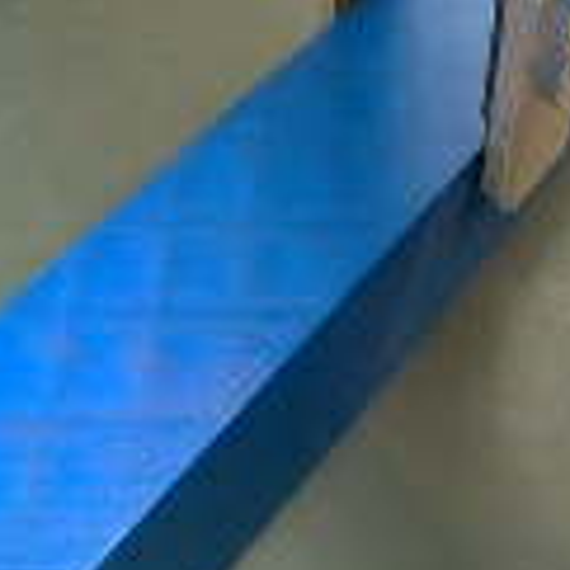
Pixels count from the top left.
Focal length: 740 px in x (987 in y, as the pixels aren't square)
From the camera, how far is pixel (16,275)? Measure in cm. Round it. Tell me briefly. Somewhere near 17 cm.
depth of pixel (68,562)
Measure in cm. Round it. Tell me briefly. Roughly 10 cm.
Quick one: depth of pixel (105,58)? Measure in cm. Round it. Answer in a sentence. The depth is 20 cm.
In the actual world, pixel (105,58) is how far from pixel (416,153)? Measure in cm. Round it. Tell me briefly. 10 cm
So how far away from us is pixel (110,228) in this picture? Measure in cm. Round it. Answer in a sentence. The camera is 12 cm from pixel (110,228).
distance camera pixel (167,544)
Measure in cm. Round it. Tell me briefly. Roughly 11 cm.
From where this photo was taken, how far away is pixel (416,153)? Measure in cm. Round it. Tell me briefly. Looks like 12 cm.
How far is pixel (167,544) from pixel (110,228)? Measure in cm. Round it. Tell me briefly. 4 cm
